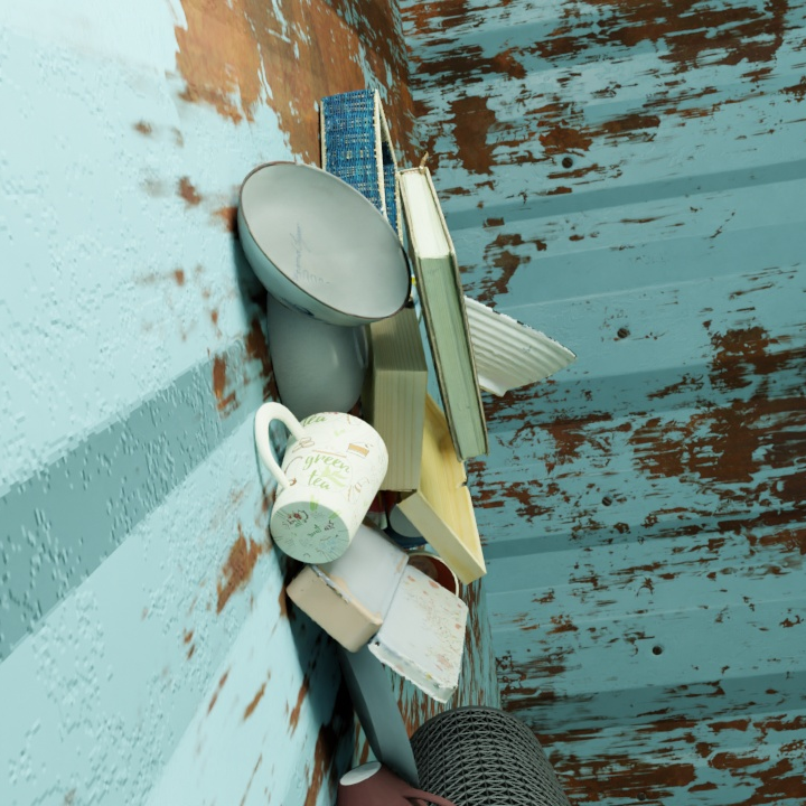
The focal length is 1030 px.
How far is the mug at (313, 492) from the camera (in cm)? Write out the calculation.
Edge pixels: (321, 412), (321, 563)
True span: about 11.2 cm
Span in the image = 563 - 412 = 151 px
Distance from the camera = focal length * true span / span in the image = 1030 * 11.2 / 151 = 76.4 cm
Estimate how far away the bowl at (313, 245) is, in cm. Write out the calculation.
Edge pixels: (239, 241), (400, 242)
True span: about 12.3 cm
Span in the image = sqrt((400 - 239)^2 + (242 - 241)^2) = 161 px
Distance from the camera = focal length * true span / span in the image = 1030 * 12.3 / 161 = 78.7 cm
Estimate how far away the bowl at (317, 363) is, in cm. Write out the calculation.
Edge pixels: (297, 310), (297, 418)
True span: about 9.1 cm
Span in the image = 418 - 310 = 108 px
Distance from the camera = focal length * true span / span in the image = 1030 * 9.1 / 108 = 86.8 cm
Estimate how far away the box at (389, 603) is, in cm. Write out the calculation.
Edge pixels: (307, 565), (456, 689)
True span: about 16.0 cm
Span in the image = sqrt((456 - 307)^2 + (689 - 565)^2) = 194 px
Distance from the camera = focal length * true span / span in the image = 1030 * 16.0 / 194 = 84.9 cm
